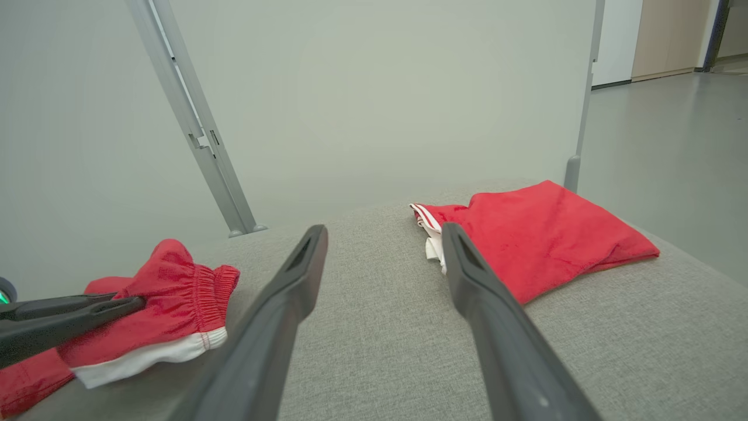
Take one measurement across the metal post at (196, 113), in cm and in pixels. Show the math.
Physical size ≈ 7.8 cm
Edges: (178, 122), (209, 108)
Apparent size = √((209 - 178)² + (122 - 108)²) = 34 px
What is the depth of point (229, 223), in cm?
77.4
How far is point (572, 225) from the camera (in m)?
0.305
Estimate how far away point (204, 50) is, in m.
0.599
